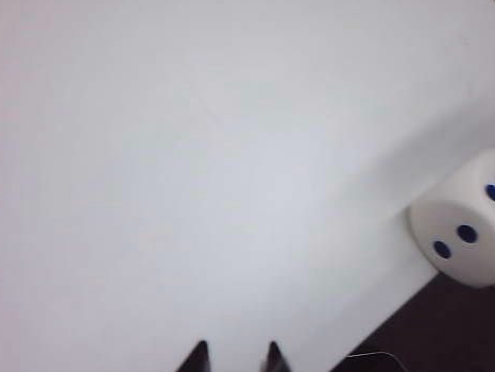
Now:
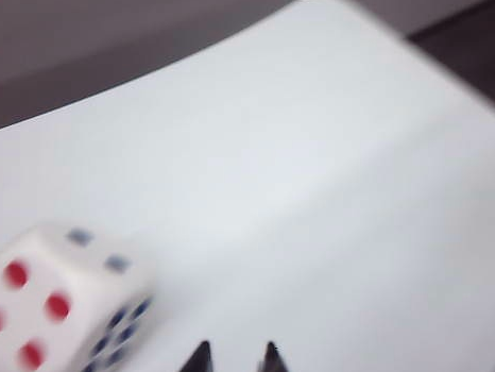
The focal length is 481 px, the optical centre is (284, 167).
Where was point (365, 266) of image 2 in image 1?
[343, 151]
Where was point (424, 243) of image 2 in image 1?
[404, 137]
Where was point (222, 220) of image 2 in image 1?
[197, 85]
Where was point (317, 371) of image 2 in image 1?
[281, 245]
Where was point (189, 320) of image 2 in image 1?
[154, 182]
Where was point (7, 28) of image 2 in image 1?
out of view
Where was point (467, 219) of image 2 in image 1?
[452, 118]
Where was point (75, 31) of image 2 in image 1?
out of view
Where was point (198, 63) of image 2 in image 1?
out of view
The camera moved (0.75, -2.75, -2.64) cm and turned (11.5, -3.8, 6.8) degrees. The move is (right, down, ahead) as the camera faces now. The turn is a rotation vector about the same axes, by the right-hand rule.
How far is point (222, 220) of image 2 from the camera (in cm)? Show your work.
In image 1: (197, 85)
Lens distortion: small
Corrected for the turn = (197, 85) rotated by (-11.5, 3.8, -6.8) degrees = (227, 191)
Parallax in y = 191 − 220 = -29 px
Pixels from centre = 191 − 167 = 24 px
Depth = (focal length × move down − pixels from centre × move ahead) ÷ parallax = (481 × (-2.75) − 24 × (-2.64)) ÷ (-29) = (-1322.75 − (-63.36)) ÷ (-29) = -1259.39 ÷ (-29) = 43.4 cm
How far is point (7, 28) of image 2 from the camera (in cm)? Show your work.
In image 1: out of view, so can't triangulate
Estimated depth ≈ 74.8 cm
